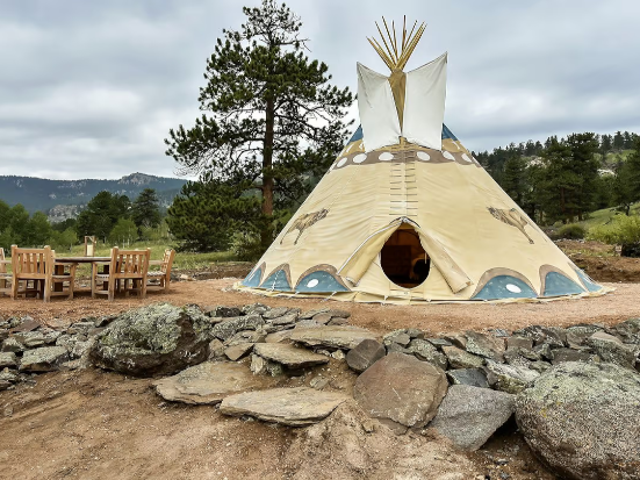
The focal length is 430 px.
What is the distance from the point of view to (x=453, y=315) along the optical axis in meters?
5.46

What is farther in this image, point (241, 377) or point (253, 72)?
point (253, 72)

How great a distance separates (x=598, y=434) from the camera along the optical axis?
8.07 feet

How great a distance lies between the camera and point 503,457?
8.75 ft

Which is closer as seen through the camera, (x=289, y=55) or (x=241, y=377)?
(x=241, y=377)

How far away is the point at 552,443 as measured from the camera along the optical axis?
2.51 meters

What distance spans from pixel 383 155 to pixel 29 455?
7618 millimetres

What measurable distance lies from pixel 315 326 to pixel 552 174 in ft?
132

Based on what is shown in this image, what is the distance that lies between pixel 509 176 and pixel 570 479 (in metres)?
50.8

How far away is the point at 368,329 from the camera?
14.9 feet

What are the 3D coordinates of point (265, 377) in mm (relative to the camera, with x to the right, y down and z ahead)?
(-473, 1175, 3694)

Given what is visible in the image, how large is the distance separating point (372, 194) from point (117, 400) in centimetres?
581

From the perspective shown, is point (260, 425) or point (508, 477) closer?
point (508, 477)

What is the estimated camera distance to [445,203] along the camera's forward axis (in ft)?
26.0

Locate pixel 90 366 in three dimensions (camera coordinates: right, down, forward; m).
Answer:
(-2.27, 1.25, 4.12)

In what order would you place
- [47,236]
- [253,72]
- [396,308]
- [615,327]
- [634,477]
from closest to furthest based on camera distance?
[634,477]
[615,327]
[396,308]
[253,72]
[47,236]

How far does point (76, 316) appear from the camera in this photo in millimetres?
5196

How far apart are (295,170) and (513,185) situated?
4013 cm

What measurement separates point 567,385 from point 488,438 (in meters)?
0.59

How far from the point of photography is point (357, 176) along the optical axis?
8779 mm

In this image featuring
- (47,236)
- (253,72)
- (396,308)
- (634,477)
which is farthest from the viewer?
(47,236)

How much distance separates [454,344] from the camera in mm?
3938

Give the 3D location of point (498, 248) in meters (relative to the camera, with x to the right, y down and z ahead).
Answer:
(2.93, 0.13, 7.38)
